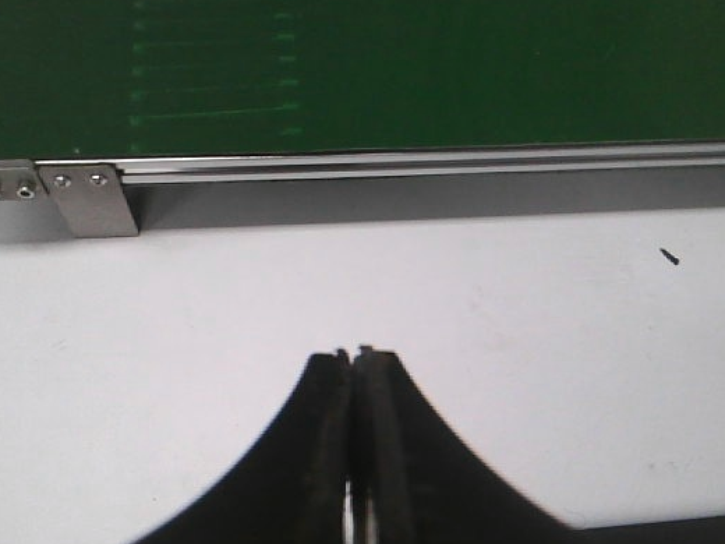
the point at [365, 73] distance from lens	0.35 m
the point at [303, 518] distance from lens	0.07 m
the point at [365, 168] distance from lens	0.33 m
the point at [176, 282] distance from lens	0.36 m
